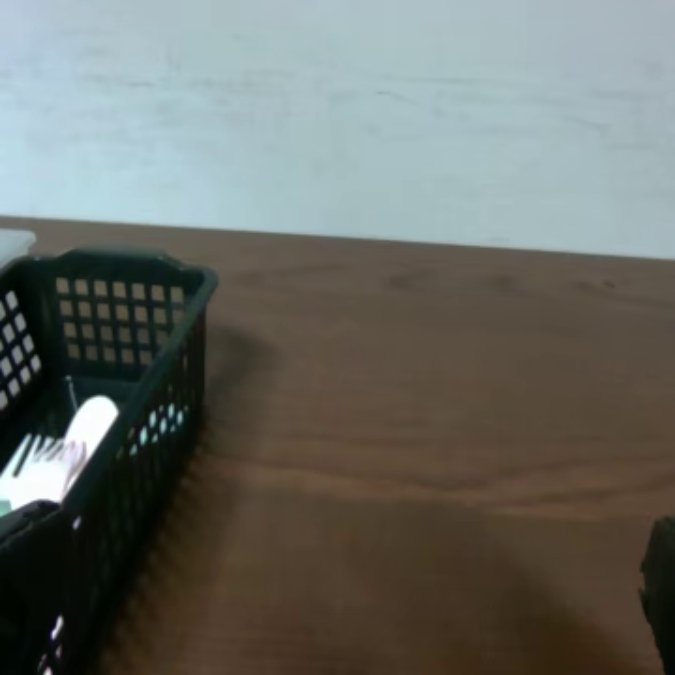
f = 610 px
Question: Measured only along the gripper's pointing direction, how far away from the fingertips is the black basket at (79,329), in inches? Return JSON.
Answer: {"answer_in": 10.8}

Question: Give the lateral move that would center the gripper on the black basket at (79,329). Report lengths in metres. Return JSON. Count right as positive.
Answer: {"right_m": -0.174}

